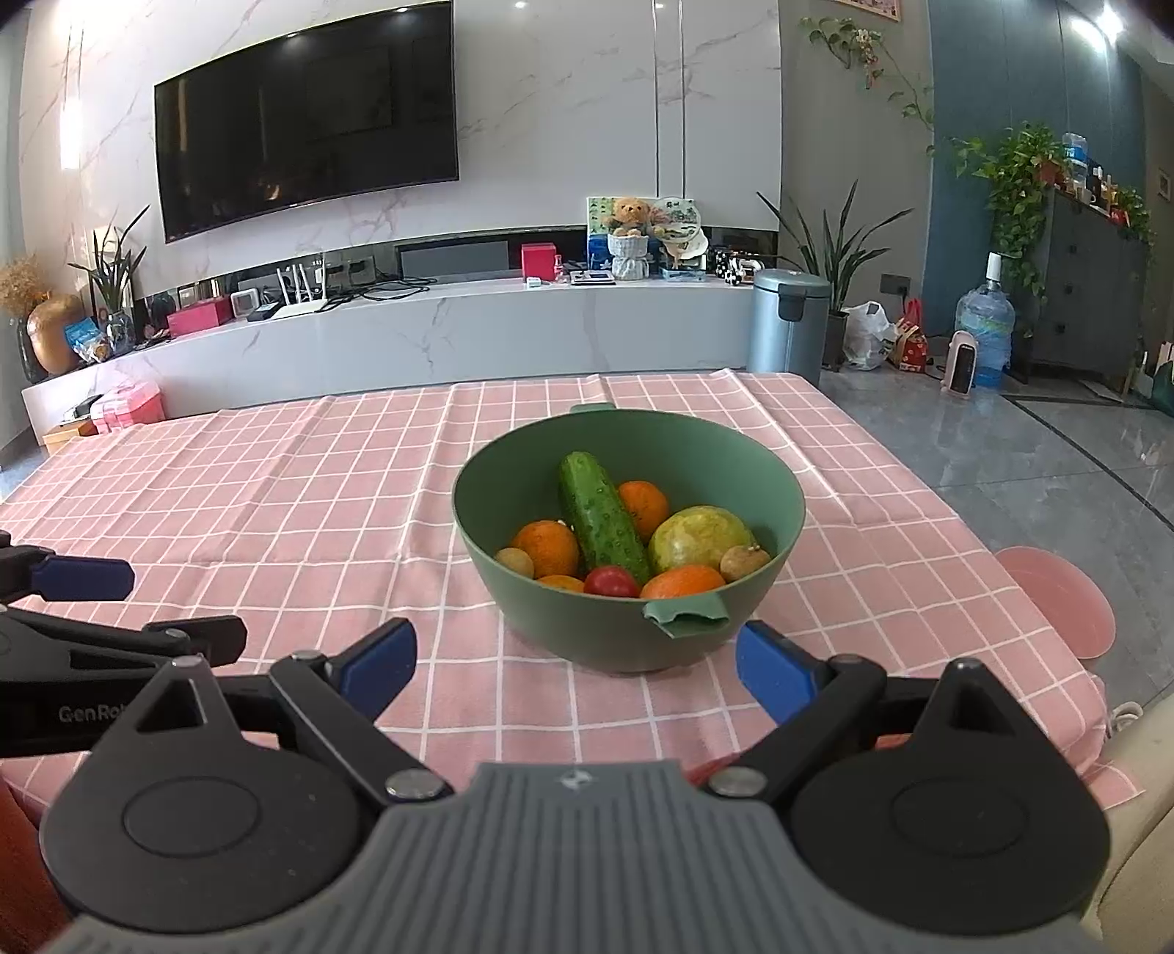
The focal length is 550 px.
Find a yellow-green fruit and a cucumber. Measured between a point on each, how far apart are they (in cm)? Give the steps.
Yellow-green fruit: at (698, 534), depth ≈ 28.8 cm
Cucumber: at (596, 514), depth ≈ 31.7 cm
Difference in the image plane ≈ 5.4 cm
Depth difference = 31.7 − 28.8 = 2.9 cm
Total distance = √(difference in the image plane² + depth difference²) = √(5.4² + 2.9²) = 6.1 cm
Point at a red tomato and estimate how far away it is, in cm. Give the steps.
Location: (601, 577)
Edge pixels: (586, 579), (636, 582)
Apparent size = √((636 − 586)² + (582 − 579)²) = 50 px
True size ≈ 2.5 cm
Depth = focal length × true size ÷ apparent size = 550 × 2.5 ÷ 50 = 27.5 cm
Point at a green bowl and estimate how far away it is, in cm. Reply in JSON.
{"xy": [698, 461], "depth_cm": 36.2}
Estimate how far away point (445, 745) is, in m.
0.241
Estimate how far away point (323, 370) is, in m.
1.702
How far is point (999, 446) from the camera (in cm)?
134.9
